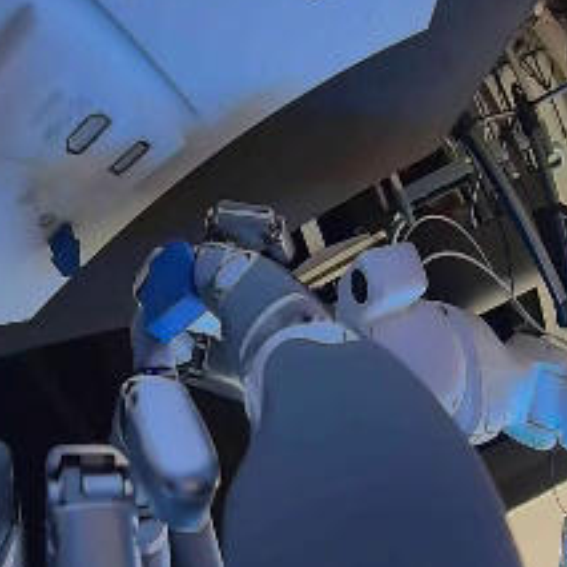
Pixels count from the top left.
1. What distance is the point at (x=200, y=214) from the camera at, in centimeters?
Somewhere near 35.2 centimeters.
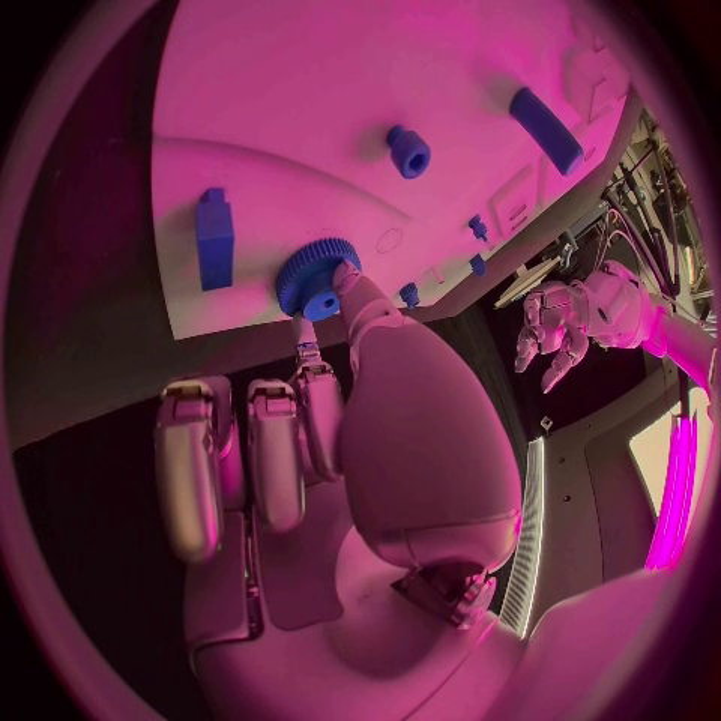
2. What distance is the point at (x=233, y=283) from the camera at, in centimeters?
Somewhere near 10.1 centimeters.
